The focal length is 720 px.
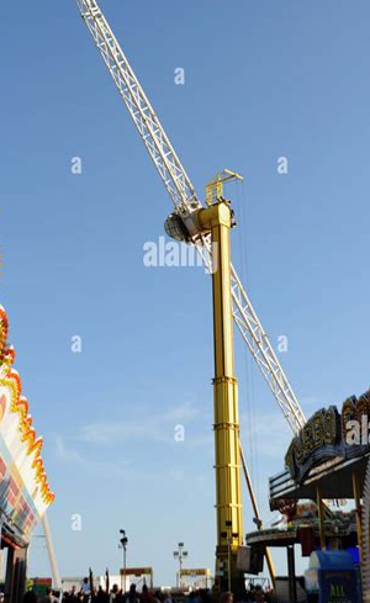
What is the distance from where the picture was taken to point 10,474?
19.1 metres

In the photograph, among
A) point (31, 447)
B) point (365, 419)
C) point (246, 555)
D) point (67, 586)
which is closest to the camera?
point (365, 419)

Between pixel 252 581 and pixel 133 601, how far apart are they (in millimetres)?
13472

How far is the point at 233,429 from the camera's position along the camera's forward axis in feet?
107

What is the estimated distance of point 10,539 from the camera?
944 inches

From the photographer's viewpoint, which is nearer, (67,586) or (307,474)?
(307,474)

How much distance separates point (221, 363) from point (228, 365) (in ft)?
1.28

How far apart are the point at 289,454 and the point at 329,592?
767cm

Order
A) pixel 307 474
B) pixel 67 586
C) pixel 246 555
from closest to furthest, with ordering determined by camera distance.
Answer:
pixel 307 474 → pixel 246 555 → pixel 67 586

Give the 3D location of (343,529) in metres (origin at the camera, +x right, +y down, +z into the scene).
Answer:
(5.23, 7.52, 24.09)

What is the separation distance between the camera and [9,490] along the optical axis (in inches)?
759

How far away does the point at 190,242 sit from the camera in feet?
142

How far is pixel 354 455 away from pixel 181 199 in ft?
106

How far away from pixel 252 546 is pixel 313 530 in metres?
8.72

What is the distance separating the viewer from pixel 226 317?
1362 inches

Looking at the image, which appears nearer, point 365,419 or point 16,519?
point 365,419

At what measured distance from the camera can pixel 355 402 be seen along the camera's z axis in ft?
46.6

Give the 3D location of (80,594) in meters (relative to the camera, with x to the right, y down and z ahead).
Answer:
(-3.21, 9.02, 22.44)

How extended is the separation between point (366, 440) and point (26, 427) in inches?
381

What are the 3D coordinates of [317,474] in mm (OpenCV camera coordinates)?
(3194, 4160, 17576)

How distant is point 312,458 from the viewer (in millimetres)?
16389

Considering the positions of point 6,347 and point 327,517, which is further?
point 327,517

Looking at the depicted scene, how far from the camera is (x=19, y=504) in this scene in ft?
71.4
